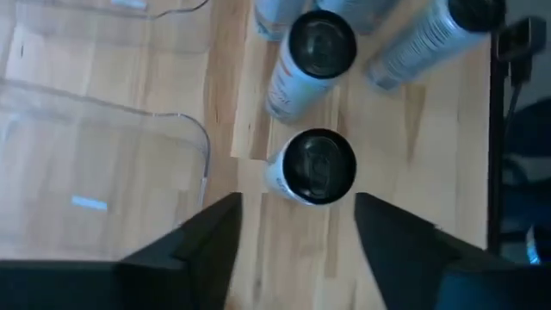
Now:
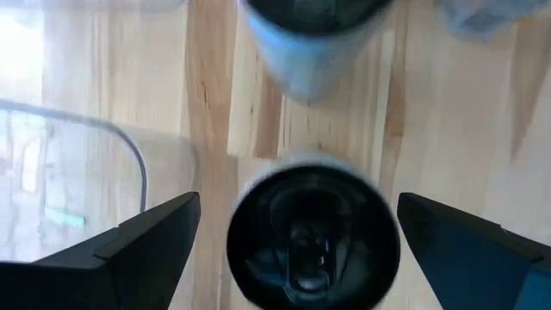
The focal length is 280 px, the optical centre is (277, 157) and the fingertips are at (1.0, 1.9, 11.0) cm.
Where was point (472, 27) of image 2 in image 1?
[382, 87]
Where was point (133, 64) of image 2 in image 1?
[163, 89]
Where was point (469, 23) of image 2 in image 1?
[380, 85]
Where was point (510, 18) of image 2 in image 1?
[400, 84]
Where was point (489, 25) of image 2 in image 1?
[390, 87]
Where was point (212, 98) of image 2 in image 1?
[221, 118]
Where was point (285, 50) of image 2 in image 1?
[304, 82]
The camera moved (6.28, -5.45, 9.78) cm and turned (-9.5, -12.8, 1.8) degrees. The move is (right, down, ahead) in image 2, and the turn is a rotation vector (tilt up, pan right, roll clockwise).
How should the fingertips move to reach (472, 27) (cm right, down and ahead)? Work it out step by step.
Same point in image 1: (382, 87)
Lens distortion: small, but there's too little parallax to triangulate reliably
Estimated depth: about 21.0 cm
Right of the camera: about 14.9 cm
Down from the camera: about -9.9 cm
Offset = (right, down, depth) - fingertips = (14.9, -9.9, 21.0) - (1.0, 1.9, 11.0) = (13.9, -11.8, 10.0) cm
Would closing now pinch that exact spot? no
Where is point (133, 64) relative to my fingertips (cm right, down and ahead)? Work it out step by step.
Same point in image 1: (163, 89)
Lens distortion: small
With the camera's turn undone = (163, 89) rotated by (9.5, 12.8, -1.8) degrees = (224, 46)
Disparity in x = 224 - 133 = 91 px
Pixels from centre = 224 - 277 = -53 px
Depth = (focal length * move right - pixels from centre * move ahead) / disparity = (280 * 6.28 - (-53) * 9.78) / 91 = (1758.4 - (-518.34)) / 91 = 2276.74 / 91 = 25.0 cm
Right of the camera: about -13.0 cm
Down from the camera: about -8.4 cm
Offset = (right, down, depth) - fingertips = (-13.0, -8.4, 25.0) - (1.0, 1.9, 11.0) = (-14.0, -10.3, 14.0) cm
Would closing now pinch that exact spot? no
